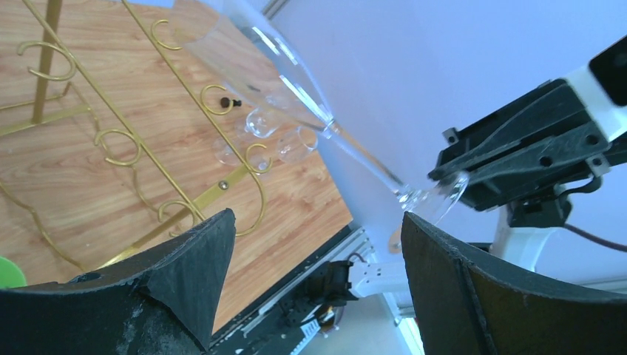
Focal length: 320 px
### Relative to the gripper, is the green cup on the left?
A. Yes B. No
A

### Teleop check — nudging the hand 2.8cm forward, would it still be short of the green cup?
A. No B. Yes
B

